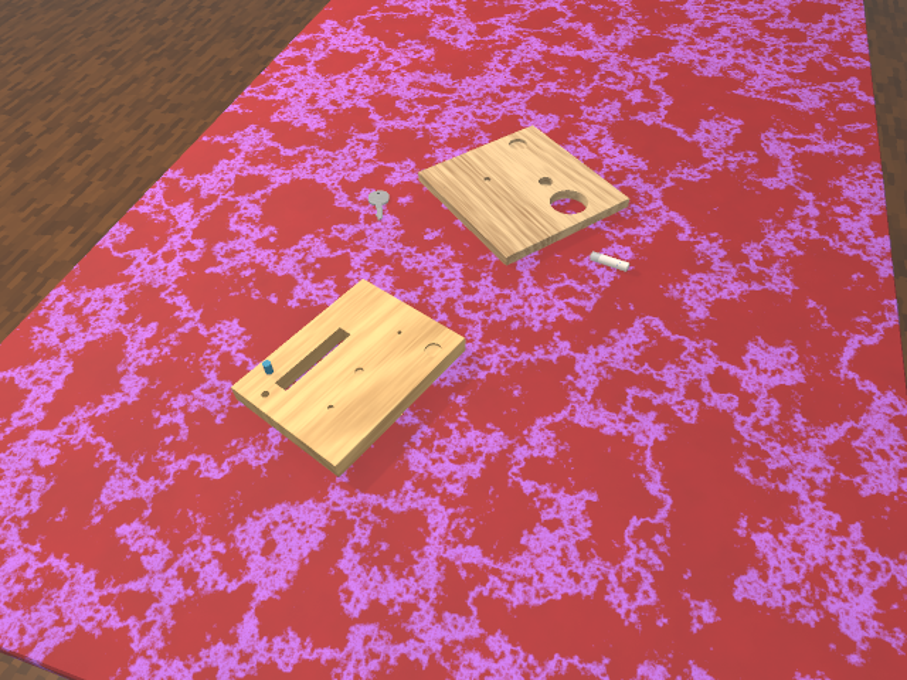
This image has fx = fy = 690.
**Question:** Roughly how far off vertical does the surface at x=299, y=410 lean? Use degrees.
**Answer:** 90 degrees

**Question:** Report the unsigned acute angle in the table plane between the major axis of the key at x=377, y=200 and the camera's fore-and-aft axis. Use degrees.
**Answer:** 2 degrees

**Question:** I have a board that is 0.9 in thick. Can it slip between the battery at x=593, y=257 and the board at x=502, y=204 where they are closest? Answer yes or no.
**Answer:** Yes

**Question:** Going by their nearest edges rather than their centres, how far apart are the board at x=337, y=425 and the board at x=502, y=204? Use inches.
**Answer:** 5.0 in

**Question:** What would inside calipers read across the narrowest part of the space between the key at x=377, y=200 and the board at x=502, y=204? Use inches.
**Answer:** 1.9 in

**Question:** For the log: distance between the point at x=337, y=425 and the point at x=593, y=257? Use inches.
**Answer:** 13.9 in

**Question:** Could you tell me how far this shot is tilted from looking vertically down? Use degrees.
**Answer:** 40 degrees

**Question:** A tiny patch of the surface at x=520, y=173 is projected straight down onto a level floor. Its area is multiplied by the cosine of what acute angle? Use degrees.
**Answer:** 0 degrees

